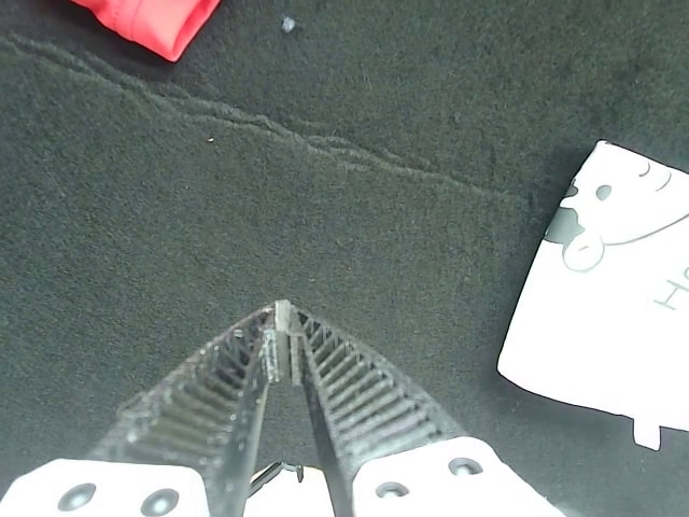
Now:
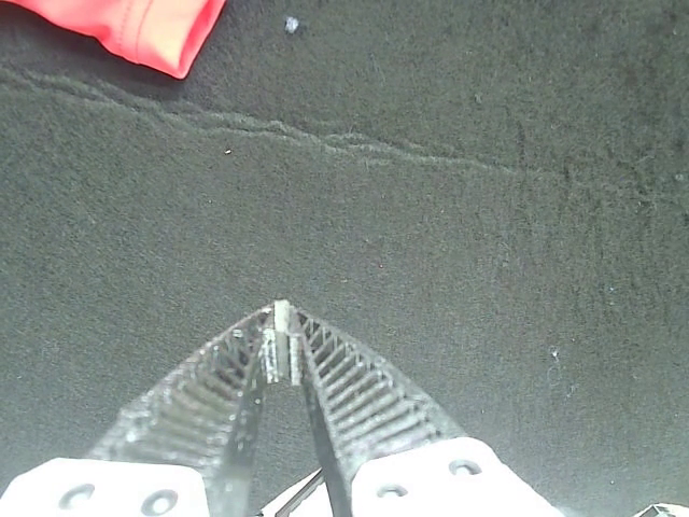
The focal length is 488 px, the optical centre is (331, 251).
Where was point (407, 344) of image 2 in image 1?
hidden
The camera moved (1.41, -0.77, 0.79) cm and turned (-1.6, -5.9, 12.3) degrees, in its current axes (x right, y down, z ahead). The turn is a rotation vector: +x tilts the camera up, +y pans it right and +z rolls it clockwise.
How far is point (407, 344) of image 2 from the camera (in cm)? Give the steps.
Same point in image 1: hidden, so can't triangulate
Depth ≈ 29.9 cm
